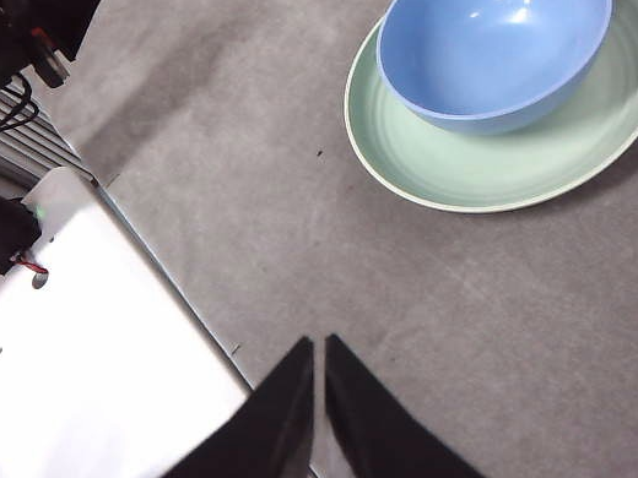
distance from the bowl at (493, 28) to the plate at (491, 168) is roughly 10.4 cm
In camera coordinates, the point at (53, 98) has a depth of 59.1 cm.
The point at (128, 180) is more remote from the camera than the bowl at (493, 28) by 11.7 cm.
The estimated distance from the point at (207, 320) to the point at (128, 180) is 17.0 cm.
